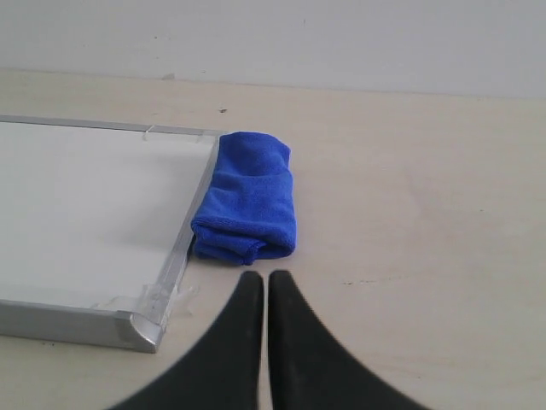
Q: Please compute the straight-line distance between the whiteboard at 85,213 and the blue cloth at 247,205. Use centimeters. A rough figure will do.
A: 16 centimeters.
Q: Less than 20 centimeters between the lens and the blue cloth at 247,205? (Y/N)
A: N.
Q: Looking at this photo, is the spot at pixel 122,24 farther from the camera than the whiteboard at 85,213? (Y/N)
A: Y.
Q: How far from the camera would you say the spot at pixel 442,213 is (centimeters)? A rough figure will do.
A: 42 centimeters.
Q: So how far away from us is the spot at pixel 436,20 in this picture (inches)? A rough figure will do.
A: 23 inches.
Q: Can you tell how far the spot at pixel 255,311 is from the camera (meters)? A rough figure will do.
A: 0.09 meters.
